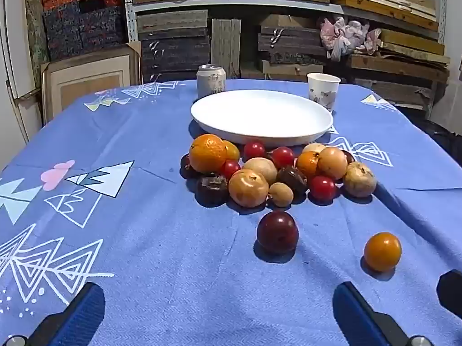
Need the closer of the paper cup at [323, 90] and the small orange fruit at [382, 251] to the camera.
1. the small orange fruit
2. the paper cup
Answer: 1.
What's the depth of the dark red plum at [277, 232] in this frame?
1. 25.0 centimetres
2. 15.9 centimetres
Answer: 1.
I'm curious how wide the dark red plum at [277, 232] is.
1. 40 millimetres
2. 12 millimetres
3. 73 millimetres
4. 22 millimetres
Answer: 1.
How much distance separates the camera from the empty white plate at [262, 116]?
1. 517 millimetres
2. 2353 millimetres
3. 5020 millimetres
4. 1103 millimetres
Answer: 1.
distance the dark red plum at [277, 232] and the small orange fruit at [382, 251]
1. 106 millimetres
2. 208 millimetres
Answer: 1.
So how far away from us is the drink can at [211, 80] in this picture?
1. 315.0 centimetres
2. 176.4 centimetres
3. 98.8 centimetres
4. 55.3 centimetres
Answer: 4.
